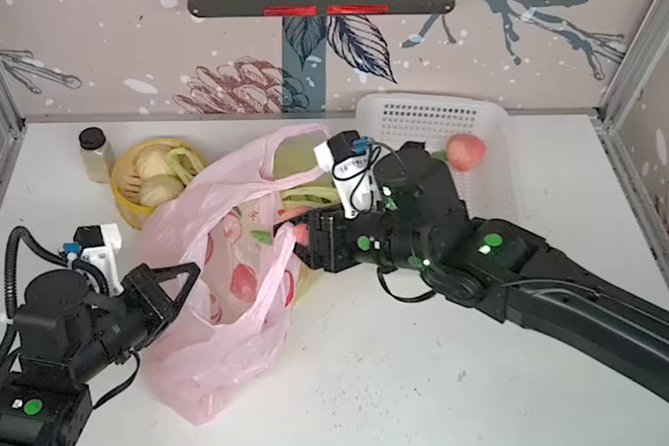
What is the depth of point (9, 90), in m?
1.21
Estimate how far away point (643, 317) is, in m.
0.49
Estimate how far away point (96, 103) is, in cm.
125.0
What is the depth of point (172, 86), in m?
1.23
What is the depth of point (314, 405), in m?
0.88
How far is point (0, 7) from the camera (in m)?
1.08
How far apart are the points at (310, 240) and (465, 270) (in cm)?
18.0
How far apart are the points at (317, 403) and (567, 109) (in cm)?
79.9
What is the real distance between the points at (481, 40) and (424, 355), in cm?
60.1
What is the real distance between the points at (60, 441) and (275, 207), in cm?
38.8
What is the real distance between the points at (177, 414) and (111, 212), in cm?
37.2
